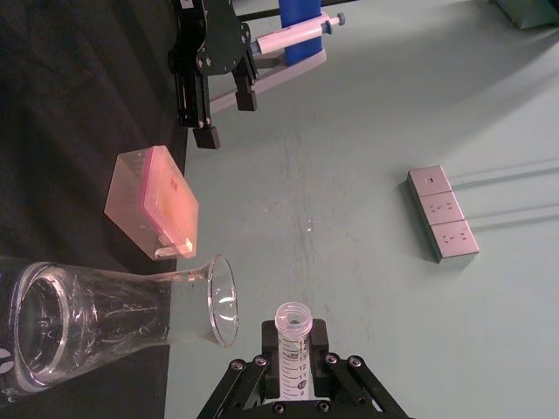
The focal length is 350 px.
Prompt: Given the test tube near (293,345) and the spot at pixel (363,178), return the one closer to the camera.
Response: The test tube near (293,345).

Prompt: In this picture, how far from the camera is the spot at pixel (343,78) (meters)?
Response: Around 1.150 m.

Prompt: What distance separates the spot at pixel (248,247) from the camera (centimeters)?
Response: Around 88.0 cm.

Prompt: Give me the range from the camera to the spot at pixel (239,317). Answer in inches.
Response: Around 31.2 in.

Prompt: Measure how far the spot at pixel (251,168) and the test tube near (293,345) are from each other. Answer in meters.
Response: Around 0.884 m.

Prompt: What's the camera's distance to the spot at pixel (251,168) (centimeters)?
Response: Around 100.8 cm.

